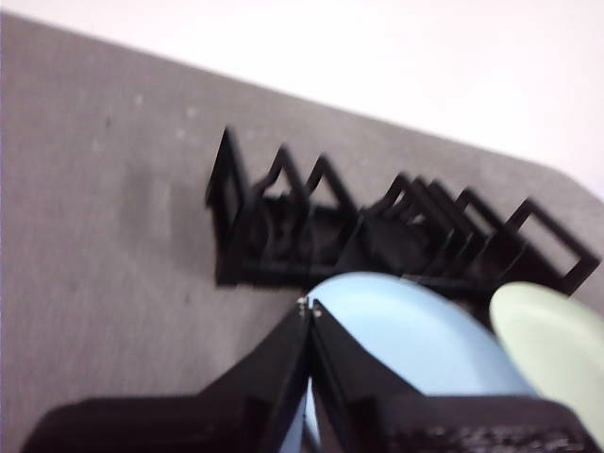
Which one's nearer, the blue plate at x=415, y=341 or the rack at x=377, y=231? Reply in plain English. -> That's the blue plate.
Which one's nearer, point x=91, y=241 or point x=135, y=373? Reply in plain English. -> That's point x=135, y=373.
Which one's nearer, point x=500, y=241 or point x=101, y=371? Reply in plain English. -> That's point x=101, y=371.
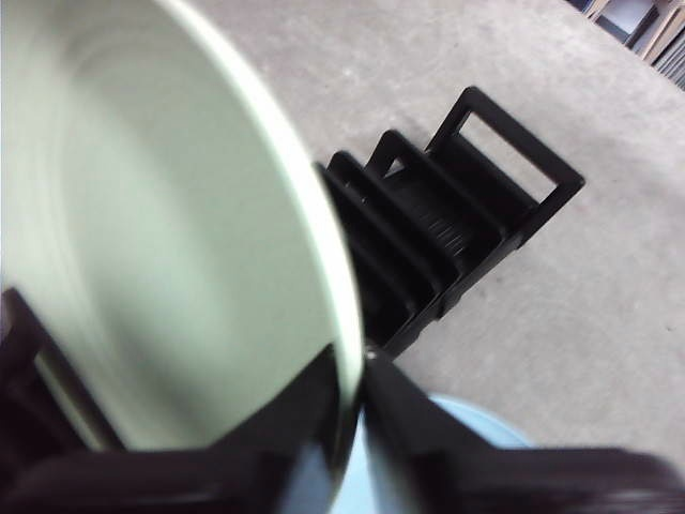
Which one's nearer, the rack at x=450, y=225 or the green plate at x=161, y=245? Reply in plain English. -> That's the green plate.
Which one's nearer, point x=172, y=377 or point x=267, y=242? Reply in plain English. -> That's point x=267, y=242.
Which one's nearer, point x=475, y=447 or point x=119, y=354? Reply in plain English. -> That's point x=475, y=447.
